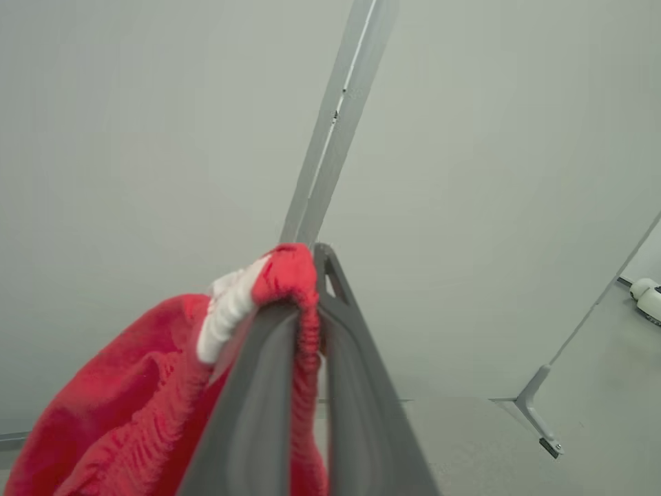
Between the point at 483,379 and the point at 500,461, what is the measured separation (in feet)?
1.997

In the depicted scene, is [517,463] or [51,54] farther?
[517,463]

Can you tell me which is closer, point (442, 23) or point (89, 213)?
point (89, 213)

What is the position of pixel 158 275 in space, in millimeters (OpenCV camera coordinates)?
(-298, 47, 556)

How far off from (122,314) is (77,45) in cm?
41.8

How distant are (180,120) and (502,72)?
1.924 ft

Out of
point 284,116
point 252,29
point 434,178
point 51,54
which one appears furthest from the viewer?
point 434,178

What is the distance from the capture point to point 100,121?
0.414 metres

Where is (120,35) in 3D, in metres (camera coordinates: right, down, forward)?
(-0.264, -0.268, 0.383)

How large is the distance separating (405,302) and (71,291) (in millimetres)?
716

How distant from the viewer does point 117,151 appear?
43.9 cm

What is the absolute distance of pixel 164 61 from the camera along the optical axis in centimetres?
42.0

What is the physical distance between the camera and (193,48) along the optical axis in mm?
430

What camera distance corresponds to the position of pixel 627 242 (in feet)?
3.309

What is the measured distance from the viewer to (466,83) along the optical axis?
2.074 ft

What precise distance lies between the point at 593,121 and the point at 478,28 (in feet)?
1.248

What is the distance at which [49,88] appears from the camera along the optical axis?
1.214 feet

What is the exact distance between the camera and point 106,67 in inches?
15.39

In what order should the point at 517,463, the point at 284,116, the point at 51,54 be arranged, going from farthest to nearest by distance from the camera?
the point at 517,463
the point at 284,116
the point at 51,54

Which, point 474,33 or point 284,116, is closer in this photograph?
point 284,116

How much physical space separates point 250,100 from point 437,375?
0.940 metres

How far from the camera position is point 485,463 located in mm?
557

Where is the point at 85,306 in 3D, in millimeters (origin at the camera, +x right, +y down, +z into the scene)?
(-408, 99, 520)
